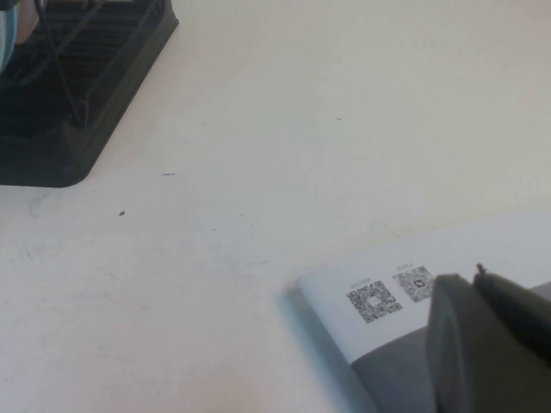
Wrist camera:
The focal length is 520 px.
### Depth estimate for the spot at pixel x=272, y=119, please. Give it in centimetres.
The camera is 42.4 centimetres from the spot at pixel x=272, y=119.

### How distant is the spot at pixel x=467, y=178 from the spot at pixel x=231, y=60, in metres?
Just about 0.265 metres.

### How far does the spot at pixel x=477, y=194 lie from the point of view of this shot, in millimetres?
343 millimetres from the camera.

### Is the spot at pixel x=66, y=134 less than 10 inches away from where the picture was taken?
no

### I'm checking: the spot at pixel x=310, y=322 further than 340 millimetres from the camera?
no

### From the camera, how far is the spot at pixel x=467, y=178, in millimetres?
Close to 356 millimetres.

